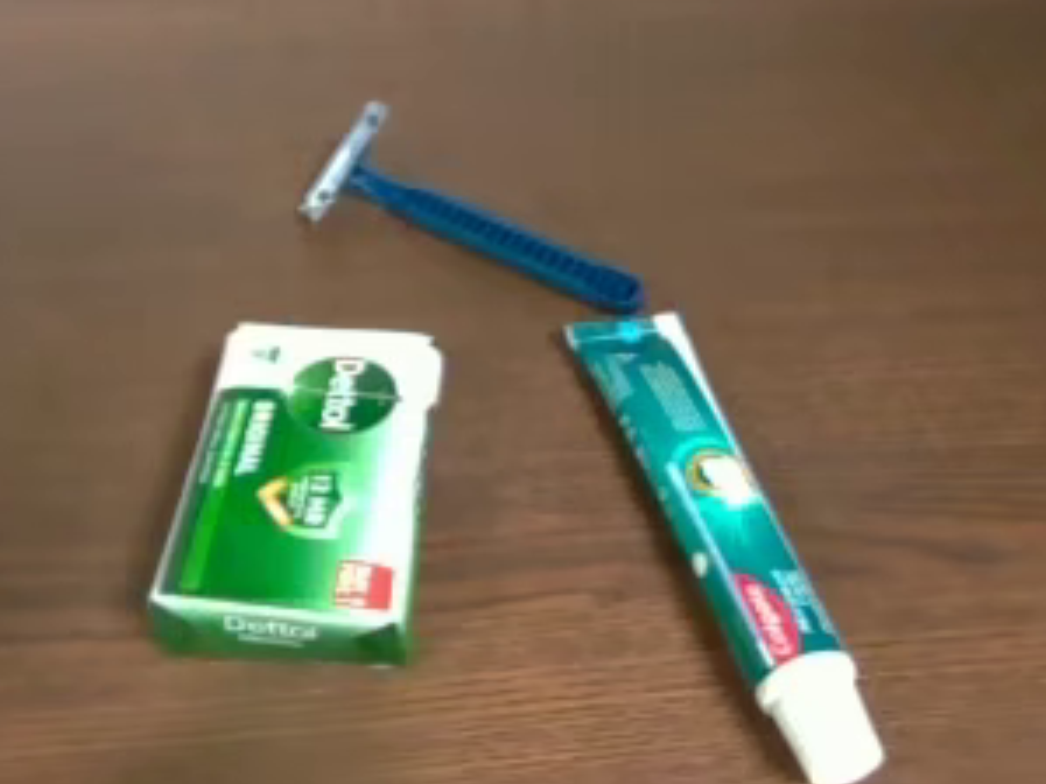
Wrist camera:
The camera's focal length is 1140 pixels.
In the real world, how wide is the green packet at (288, 565) (centimeters)?
Answer: 5.5 cm
Looking at the picture, what's the actual width of the toothpaste tube at (638, 355) (centimeters)?
Answer: 2.3 cm
When you look at this picture and think about how far things are from the camera, which would you say is nearer, the blue razor or the green packet at (288, 565)?
Answer: the green packet
